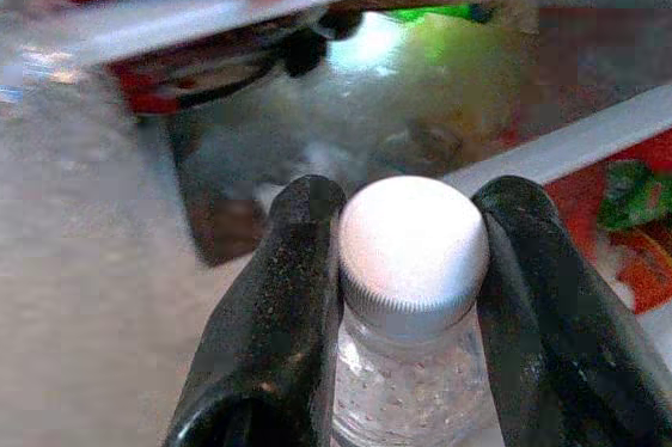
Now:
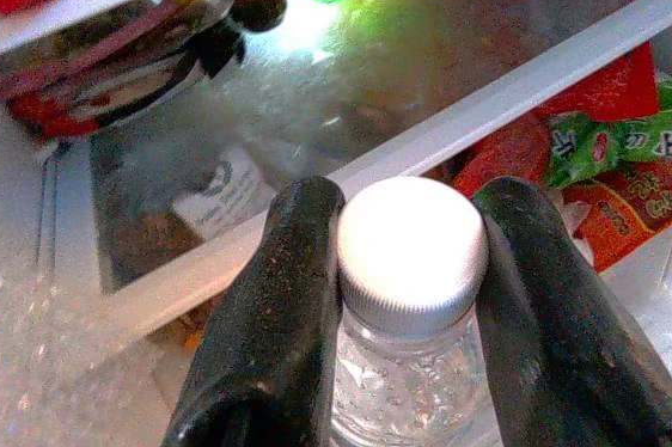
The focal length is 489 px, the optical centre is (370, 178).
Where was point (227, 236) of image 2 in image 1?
hidden
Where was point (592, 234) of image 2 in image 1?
[632, 278]
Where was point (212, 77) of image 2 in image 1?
[293, 76]
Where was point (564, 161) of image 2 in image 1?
[617, 206]
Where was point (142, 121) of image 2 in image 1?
[220, 109]
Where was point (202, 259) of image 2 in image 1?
hidden
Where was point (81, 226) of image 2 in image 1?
[170, 201]
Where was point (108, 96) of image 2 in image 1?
[194, 79]
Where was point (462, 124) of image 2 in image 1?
[550, 157]
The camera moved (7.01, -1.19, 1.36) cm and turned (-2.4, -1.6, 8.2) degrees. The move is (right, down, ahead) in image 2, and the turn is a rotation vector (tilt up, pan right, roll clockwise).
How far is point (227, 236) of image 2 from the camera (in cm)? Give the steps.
In image 1: hidden, so can't triangulate
Estimated depth ≈ 29.7 cm
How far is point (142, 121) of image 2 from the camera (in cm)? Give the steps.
In image 1: (220, 109)
Lens distortion: small
Corrected for the turn = (220, 109) rotated by (2.4, 1.6, -8.2) degrees = (224, 110)
Parallax in x = 224 - 142 = 82 px
Pixels from centre = 224 - 370 = -146 px
Depth = (focal length × move right - pixels from centre × move ahead) / parallax = (489 × 7.01 - (-146) × 1.36) / 82 = (3427.89 - (-198.56)) / 82 = 3626.45 / 82 = 44.2 cm
